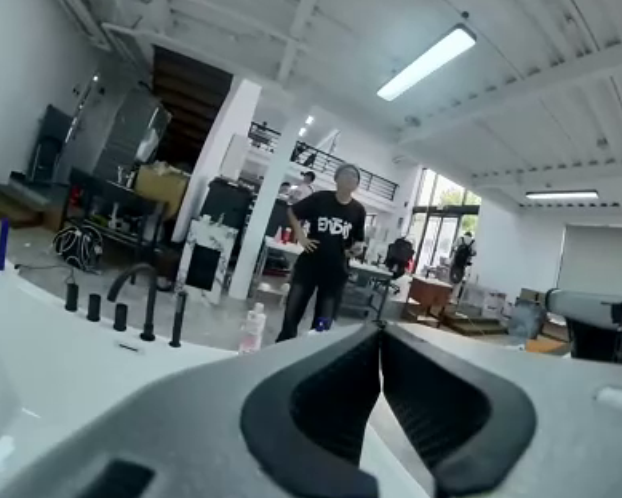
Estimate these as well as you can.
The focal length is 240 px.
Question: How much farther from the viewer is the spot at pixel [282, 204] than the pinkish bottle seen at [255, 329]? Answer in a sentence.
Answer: How much farther the spot at pixel [282, 204] is than the pinkish bottle seen at [255, 329] from the camera: 2.44 m.

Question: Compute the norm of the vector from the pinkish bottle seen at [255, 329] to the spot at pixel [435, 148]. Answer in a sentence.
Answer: distance from the pinkish bottle seen at [255, 329] to the spot at pixel [435, 148] is roughly 3.81 m

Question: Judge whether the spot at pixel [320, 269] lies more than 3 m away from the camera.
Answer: no

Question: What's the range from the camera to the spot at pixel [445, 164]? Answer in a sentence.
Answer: The estimated depth of the spot at pixel [445, 164] from the camera is 3.59 m.

